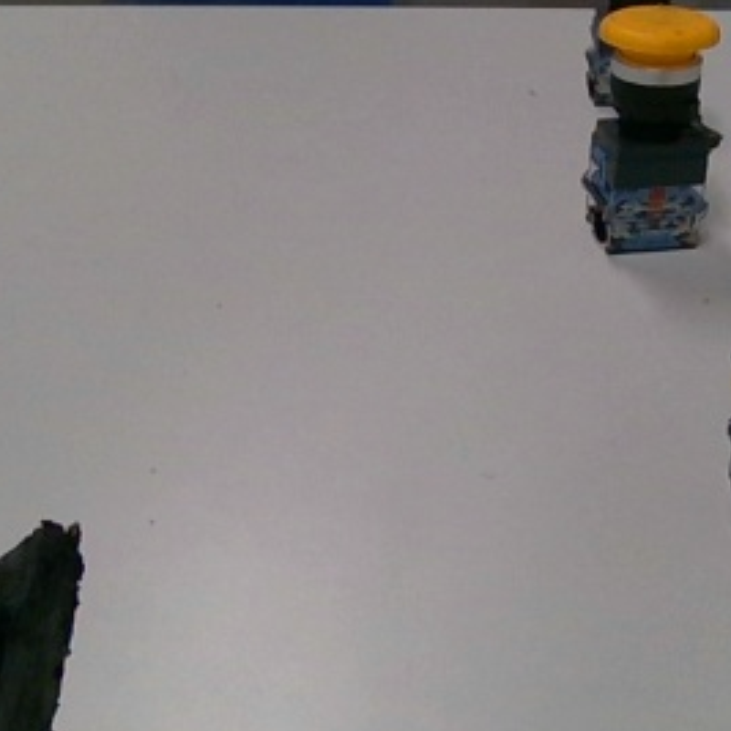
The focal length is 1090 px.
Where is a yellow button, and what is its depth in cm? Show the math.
Pixel: (652, 34)
Edges: (600, 36), (718, 36)
Apparent size = 718 − 600 = 118 px
Physical size ≈ 3.6 cm
Distance = focal length × physical size ÷ apparent size = 1090 × 3.6 ÷ 118 = 33.3 cm
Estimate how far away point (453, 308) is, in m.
0.342
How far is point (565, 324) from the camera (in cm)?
33.4
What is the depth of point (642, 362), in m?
0.316
